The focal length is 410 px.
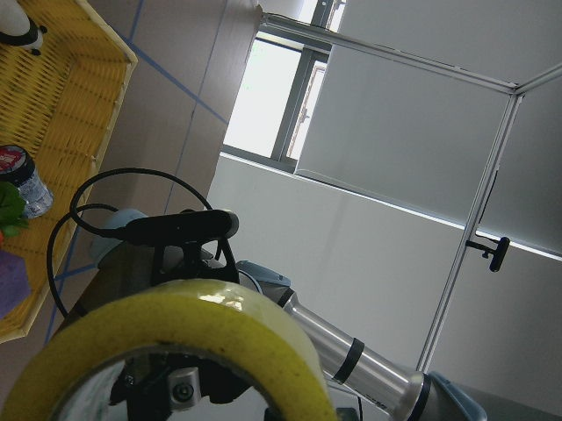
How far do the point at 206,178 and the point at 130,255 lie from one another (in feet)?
3.350

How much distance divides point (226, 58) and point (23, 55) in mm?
796

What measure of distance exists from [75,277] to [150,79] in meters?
0.394

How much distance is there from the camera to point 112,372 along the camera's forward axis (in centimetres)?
14.5

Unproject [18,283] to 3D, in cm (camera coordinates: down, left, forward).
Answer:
(8.4, 30.8, 47.5)

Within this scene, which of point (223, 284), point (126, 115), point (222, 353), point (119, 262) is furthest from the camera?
point (126, 115)

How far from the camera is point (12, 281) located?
464mm

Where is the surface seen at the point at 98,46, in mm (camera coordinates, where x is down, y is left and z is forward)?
(-208, 227, 507)

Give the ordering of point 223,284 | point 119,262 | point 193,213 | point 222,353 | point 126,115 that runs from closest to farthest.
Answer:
point 222,353 → point 223,284 → point 193,213 → point 119,262 → point 126,115

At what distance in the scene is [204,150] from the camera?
1259mm

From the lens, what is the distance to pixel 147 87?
2.539ft

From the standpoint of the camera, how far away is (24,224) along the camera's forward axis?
49.0 cm

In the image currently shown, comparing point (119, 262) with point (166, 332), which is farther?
point (119, 262)

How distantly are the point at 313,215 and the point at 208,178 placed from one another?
32.56 inches

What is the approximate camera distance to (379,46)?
143.5 centimetres

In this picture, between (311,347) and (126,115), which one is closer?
(311,347)

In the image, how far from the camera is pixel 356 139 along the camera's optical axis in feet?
6.870

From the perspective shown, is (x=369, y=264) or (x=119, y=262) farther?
(x=369, y=264)

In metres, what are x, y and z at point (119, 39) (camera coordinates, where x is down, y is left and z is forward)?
(-0.213, 0.199, 0.502)

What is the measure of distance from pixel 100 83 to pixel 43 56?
0.076 metres

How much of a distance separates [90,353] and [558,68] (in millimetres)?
1417

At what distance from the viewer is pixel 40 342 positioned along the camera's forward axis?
2.248ft

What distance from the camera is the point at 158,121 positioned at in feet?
2.860
